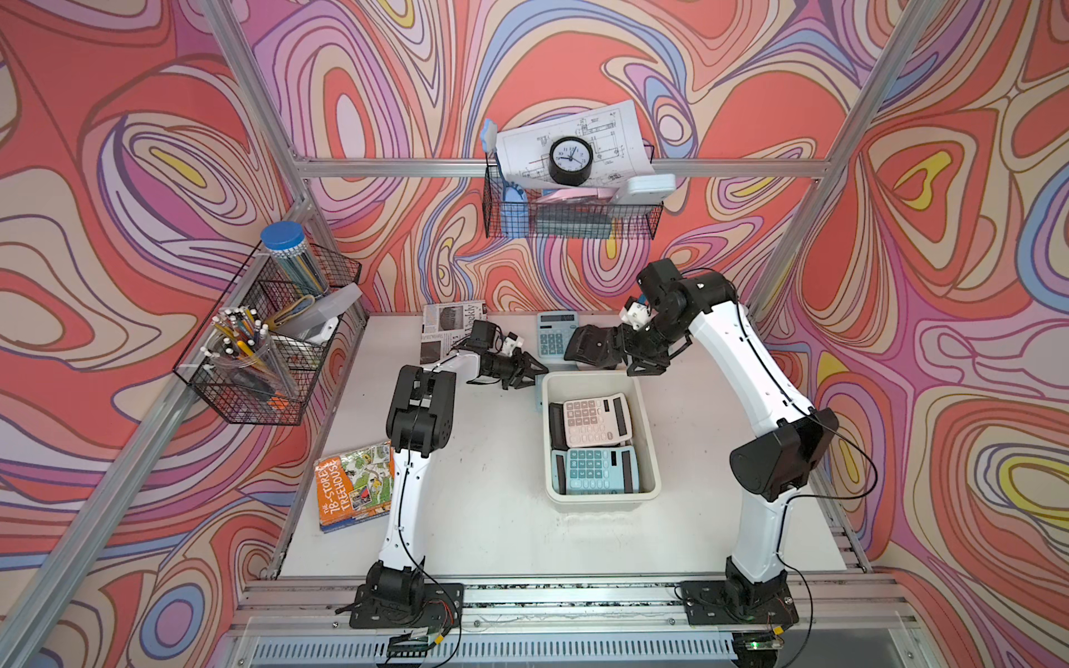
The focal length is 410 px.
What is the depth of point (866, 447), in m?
0.836
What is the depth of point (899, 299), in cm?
75.2
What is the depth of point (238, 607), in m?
0.751
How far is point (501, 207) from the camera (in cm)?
80.2
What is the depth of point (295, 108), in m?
0.824
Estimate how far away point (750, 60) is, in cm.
78.1
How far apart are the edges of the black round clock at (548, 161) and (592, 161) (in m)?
0.086
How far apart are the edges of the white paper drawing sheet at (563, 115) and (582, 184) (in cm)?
16.5
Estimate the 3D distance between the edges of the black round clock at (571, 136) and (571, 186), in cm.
9.2
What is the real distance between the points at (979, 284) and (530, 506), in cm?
85.0
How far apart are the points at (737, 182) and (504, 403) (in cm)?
77.1
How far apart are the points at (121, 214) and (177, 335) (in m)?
0.184
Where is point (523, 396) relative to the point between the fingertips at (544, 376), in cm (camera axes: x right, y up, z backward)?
-5.4, -5.2, 1.2
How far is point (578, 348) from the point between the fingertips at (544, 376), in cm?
11.7
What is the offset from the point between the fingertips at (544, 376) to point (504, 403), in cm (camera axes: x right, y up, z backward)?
-10.2, -6.8, 2.7
